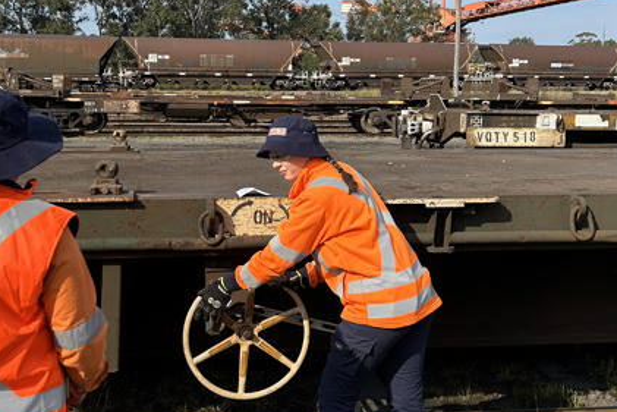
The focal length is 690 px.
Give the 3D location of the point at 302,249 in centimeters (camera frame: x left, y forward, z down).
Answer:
(2, 266, 17)

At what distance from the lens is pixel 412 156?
5.94m

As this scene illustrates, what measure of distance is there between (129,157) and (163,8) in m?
46.4

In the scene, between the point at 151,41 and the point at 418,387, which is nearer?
the point at 418,387

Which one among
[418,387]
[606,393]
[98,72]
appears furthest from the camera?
[98,72]

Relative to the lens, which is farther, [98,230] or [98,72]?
[98,72]

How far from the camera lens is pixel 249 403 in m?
4.08

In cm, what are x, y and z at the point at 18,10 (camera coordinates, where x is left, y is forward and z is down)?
(2236, 5204, -1503)

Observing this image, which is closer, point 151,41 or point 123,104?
point 123,104

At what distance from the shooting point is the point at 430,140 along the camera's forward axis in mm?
7592

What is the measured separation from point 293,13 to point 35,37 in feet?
98.3

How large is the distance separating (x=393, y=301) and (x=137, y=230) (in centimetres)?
114

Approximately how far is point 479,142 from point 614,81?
1158 inches

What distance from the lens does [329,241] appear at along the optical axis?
108 inches

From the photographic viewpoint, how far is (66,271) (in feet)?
5.67

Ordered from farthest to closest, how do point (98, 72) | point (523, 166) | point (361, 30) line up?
point (361, 30) → point (98, 72) → point (523, 166)

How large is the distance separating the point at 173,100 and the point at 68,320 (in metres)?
15.5

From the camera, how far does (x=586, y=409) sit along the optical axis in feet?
12.4

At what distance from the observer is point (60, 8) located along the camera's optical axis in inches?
2016

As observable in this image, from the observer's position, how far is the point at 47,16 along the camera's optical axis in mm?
52772

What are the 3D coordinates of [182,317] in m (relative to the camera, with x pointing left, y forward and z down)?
(0.75, 4.06, 0.66)

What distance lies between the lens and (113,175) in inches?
119

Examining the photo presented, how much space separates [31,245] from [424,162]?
408cm
